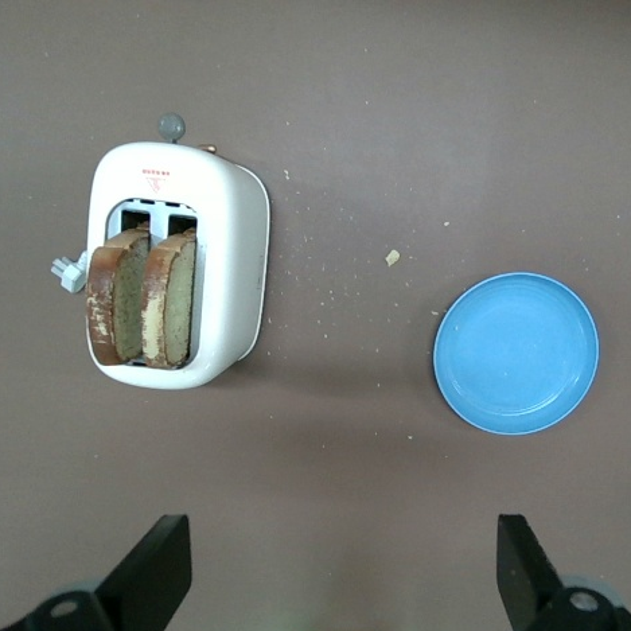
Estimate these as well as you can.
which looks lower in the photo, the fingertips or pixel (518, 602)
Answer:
pixel (518, 602)
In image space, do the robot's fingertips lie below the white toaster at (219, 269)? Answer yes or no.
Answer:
yes
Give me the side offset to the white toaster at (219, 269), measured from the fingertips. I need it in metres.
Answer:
0.131 m to the left
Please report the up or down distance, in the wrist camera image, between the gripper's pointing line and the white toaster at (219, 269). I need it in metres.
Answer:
0.088 m up
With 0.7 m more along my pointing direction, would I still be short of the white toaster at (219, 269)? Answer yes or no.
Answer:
no
